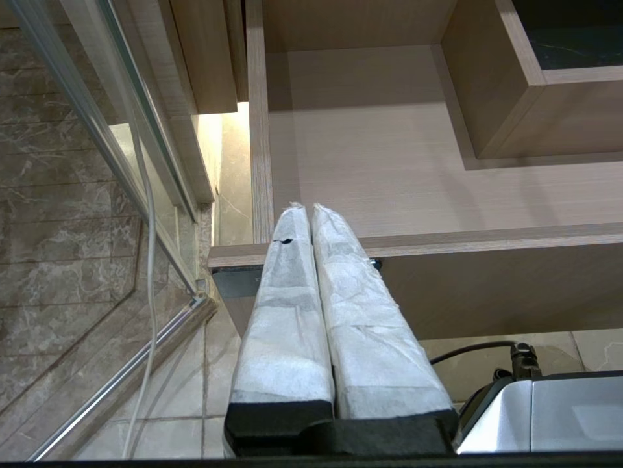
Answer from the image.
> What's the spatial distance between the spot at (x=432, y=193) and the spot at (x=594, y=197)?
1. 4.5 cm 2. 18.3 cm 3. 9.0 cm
2. 18.3 cm
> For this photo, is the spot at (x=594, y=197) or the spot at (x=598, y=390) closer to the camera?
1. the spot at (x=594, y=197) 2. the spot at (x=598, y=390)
2. the spot at (x=598, y=390)
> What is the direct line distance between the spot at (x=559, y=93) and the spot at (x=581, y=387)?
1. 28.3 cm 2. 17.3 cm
1. 28.3 cm
